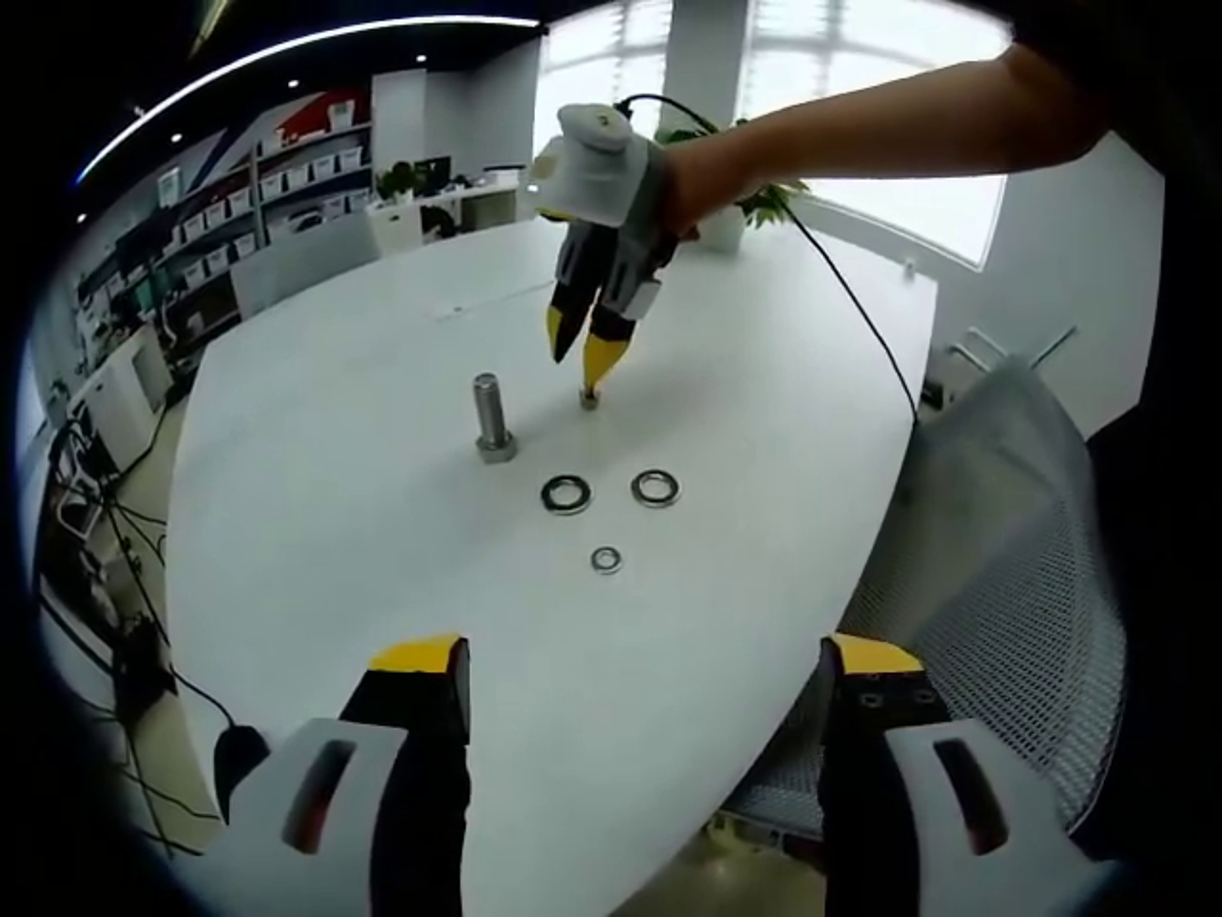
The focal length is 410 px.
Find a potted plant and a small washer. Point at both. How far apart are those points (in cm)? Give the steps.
Potted plant: pixel (766, 205), depth ≈ 80.2 cm
Small washer: pixel (558, 482), depth ≈ 28.6 cm
Difference across the image ≈ 76.1 cm
Depth difference = 80.2 - 28.6 = 51.6 cm
Distance = √(difference across the image² + depth difference²) = √(76.1² + 51.6²) = 91.9 cm
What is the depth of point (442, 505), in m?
0.261
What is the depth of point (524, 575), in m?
0.229
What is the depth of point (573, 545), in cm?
24.8
